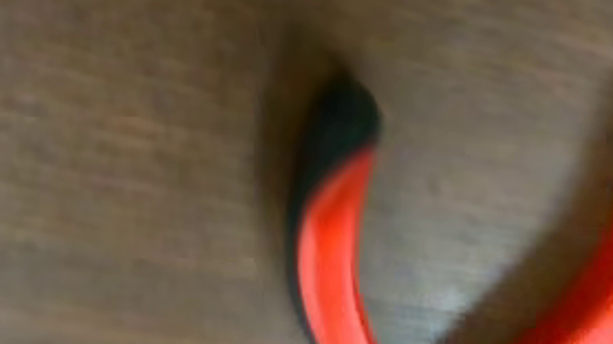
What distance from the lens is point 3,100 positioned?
114 mm

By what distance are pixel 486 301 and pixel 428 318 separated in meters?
0.01

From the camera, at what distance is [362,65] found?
120mm

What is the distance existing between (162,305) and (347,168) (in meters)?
0.05

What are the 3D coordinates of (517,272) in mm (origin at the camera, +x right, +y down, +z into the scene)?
(40, 19, 139)

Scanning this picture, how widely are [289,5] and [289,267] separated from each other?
0.147ft

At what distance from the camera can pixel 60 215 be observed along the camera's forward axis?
0.12 m

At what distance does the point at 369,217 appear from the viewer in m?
0.13

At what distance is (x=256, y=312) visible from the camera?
0.14m

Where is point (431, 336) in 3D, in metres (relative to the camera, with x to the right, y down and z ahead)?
(0.025, 0.033, 0.142)

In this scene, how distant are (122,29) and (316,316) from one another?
57 millimetres

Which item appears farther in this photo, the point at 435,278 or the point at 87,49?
the point at 435,278

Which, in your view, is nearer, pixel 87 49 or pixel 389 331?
pixel 87 49

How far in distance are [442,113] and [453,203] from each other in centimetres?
1.7

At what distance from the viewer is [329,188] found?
0.11 meters

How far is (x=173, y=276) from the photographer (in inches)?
5.11

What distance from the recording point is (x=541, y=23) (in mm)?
121

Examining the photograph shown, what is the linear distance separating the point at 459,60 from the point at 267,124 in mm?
33

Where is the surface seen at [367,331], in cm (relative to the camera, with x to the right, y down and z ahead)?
(1.1, 2.8, 12.6)

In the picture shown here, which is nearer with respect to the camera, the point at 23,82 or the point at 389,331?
the point at 23,82

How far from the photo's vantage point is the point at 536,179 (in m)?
0.13
